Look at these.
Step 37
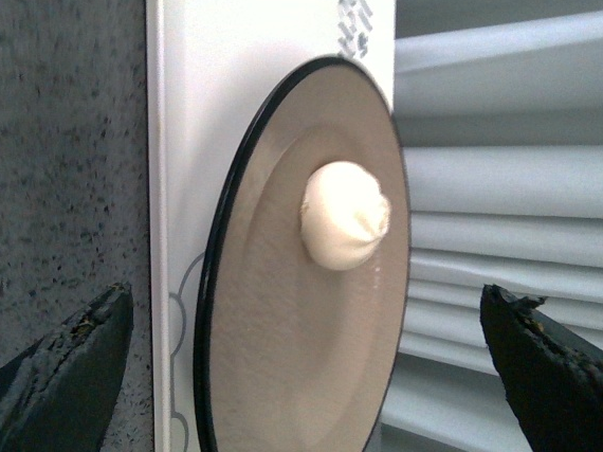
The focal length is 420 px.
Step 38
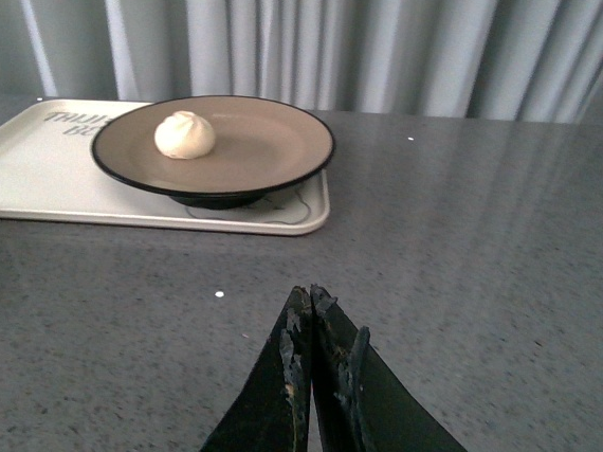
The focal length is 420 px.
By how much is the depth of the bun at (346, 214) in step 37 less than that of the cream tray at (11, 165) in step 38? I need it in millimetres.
243 mm.

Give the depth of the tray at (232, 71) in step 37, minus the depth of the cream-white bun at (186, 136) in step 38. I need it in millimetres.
-188 mm.

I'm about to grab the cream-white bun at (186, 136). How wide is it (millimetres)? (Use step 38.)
About 59 mm.

